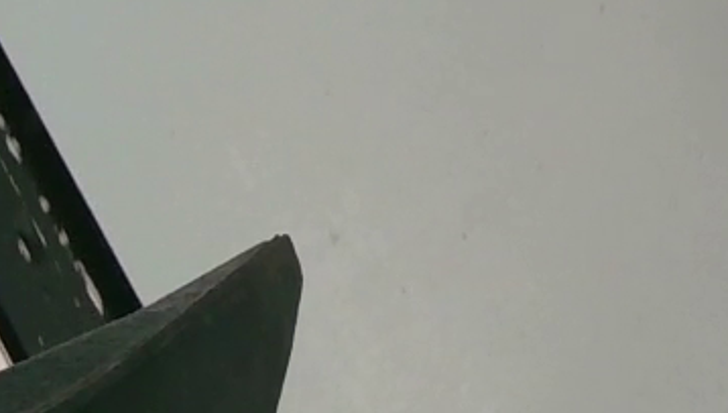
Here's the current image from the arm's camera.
front-most of pixel (x=143, y=391), pixel (x=291, y=175): Pixel (x=143, y=391).
front-most of pixel (x=112, y=289), pixel (x=702, y=49): Pixel (x=702, y=49).
front-most of pixel (x=143, y=332), pixel (x=55, y=104): Pixel (x=143, y=332).
pixel (x=714, y=163) depth (from camera): 32.5cm.
distance between pixel (x=714, y=163) and pixel (x=143, y=391): 27.8cm.
